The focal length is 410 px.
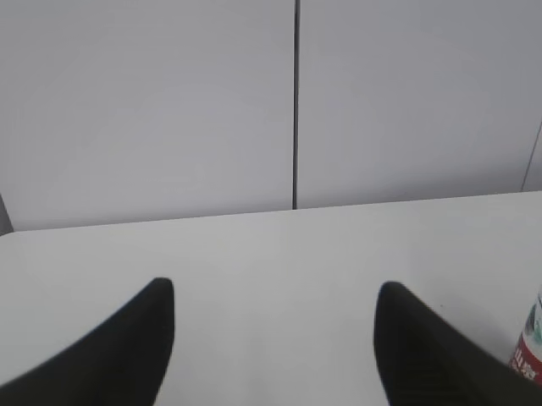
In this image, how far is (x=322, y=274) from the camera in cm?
44.3

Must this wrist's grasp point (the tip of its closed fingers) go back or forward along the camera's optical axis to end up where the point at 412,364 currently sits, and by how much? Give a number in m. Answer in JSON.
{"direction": "back", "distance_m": 0.027}

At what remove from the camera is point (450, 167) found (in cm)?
63.0

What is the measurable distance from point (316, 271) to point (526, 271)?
8.63 inches

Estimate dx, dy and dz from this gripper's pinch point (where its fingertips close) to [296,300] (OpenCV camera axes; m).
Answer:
(0.021, 0.075, 0.289)

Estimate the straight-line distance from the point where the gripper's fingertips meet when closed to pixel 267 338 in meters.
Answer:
0.266

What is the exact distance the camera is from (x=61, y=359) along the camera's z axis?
77mm

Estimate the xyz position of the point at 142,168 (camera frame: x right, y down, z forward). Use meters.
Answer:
(-0.168, -0.029, 0.536)

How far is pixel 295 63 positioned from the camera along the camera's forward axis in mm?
507

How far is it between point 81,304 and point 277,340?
19.8 centimetres

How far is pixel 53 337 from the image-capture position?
1.232 feet

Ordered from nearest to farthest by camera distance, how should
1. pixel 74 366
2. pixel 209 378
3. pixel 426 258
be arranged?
pixel 74 366, pixel 209 378, pixel 426 258

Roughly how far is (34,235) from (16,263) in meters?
0.056

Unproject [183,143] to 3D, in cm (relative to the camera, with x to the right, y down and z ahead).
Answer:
(-11.4, -6.1, 52.7)

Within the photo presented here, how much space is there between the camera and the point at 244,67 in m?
0.492

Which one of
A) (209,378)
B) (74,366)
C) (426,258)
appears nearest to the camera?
(74,366)

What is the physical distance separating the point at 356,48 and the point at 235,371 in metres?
0.389

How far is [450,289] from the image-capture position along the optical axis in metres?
0.417

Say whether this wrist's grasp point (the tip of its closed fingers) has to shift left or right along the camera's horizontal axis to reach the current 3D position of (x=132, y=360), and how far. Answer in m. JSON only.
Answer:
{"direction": "left", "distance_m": 0.032}

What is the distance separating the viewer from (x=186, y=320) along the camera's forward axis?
388 millimetres

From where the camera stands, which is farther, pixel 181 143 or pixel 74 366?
pixel 181 143

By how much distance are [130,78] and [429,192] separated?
0.458 meters

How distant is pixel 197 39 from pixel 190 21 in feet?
0.063

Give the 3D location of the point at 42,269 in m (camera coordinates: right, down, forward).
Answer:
(-0.253, 0.086, 0.459)

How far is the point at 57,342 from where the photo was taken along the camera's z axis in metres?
0.370

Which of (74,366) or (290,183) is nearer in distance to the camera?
(74,366)
